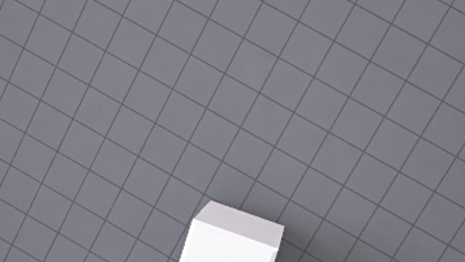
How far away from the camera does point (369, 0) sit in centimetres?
15.9

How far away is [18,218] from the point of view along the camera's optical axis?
7.38 inches

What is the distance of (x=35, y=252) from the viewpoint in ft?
0.616

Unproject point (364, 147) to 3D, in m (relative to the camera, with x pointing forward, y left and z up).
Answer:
(0.163, -0.044, -0.006)

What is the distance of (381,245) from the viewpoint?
0.543 ft

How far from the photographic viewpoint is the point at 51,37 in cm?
17.9

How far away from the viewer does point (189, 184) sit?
0.574 feet

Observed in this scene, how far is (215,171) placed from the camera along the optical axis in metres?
0.173

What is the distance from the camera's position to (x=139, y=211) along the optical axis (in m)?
0.179

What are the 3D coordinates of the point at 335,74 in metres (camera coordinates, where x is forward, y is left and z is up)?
(0.163, -0.034, 0.018)

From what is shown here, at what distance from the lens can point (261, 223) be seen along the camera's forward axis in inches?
6.47

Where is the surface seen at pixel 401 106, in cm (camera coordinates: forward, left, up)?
(16.0, -5.5, 0.8)
